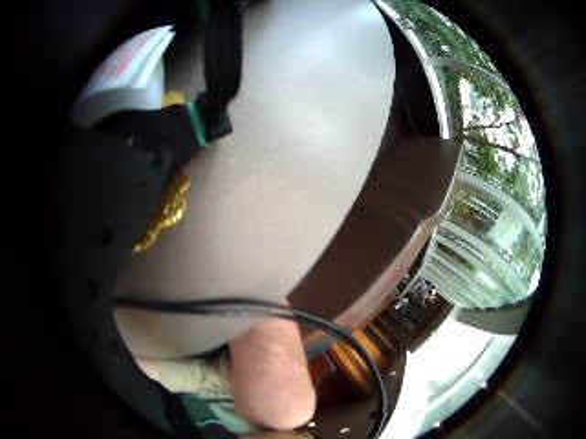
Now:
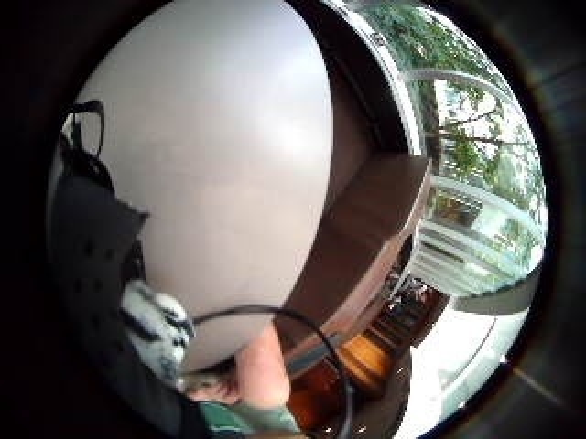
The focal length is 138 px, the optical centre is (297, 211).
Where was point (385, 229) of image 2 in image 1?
[421, 209]
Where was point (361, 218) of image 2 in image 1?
[393, 196]
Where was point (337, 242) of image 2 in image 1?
[364, 221]
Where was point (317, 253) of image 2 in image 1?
[338, 232]
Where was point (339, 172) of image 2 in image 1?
hidden
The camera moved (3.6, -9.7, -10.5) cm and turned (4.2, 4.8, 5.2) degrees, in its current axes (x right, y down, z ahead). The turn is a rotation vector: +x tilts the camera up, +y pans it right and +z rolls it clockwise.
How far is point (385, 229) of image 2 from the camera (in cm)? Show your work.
Match in image 1: (421, 209)
Lens distortion: too large to triangulate
Depth ≈ 55.6 cm
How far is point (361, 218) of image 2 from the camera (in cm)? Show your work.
Match in image 1: (393, 196)
Lens distortion: too large to triangulate
Depth ≈ 66.9 cm
